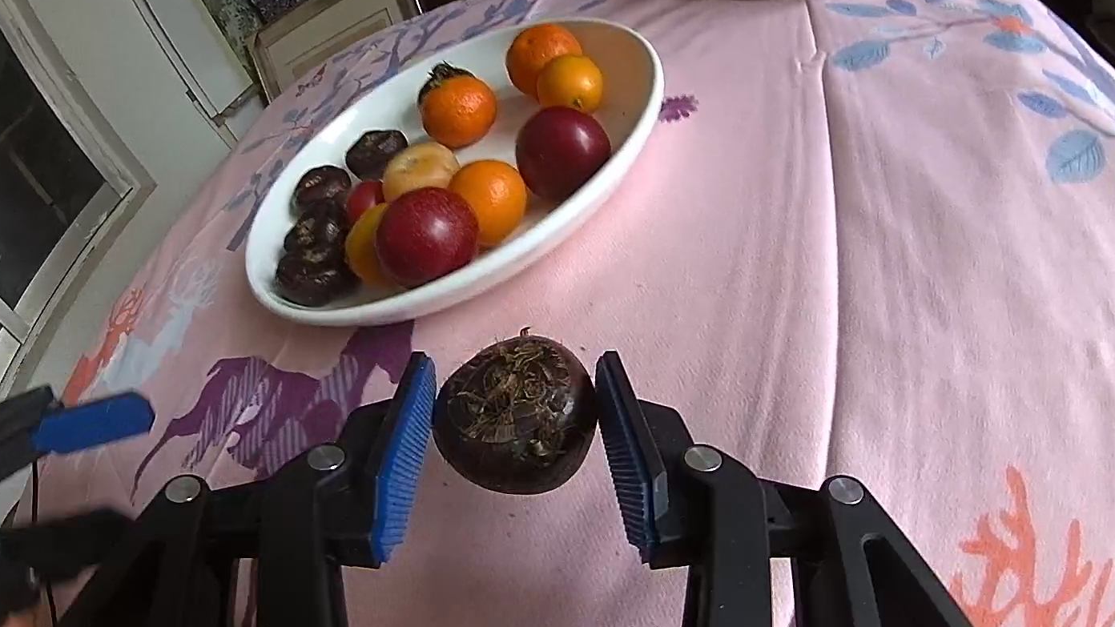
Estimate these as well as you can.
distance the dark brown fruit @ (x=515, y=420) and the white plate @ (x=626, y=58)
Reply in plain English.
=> Just about 21.4 centimeters.
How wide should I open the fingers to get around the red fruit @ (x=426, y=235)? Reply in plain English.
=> Maybe 3.8 centimeters.
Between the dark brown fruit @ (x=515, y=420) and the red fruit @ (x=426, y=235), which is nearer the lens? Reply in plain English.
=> Closer: the dark brown fruit
